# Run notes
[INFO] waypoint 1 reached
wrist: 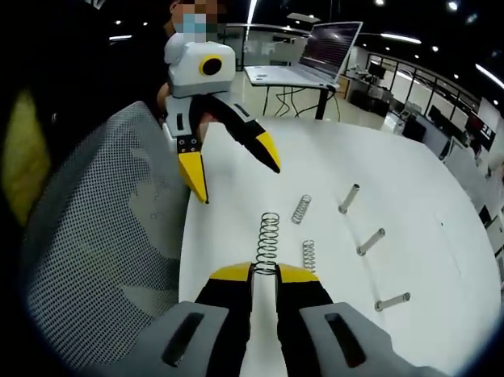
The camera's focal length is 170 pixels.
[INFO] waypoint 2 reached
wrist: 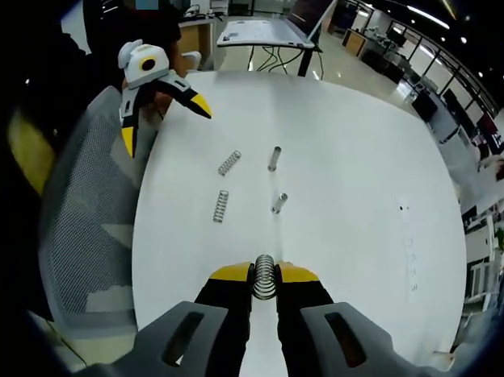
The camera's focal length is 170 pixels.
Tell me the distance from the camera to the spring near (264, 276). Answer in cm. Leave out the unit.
10.7
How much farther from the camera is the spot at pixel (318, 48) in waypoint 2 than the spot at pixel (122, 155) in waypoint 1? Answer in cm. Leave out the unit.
17.4
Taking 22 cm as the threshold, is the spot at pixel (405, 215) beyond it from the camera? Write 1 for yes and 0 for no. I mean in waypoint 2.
1
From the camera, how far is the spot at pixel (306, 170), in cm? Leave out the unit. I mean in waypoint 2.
32.0
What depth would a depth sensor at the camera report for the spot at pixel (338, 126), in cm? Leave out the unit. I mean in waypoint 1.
51.9
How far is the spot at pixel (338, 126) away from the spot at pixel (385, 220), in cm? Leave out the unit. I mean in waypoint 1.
39.5
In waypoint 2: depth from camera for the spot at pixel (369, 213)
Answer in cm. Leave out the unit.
29.1
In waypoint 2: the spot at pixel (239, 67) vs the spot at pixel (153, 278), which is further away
spot at pixel (239, 67)
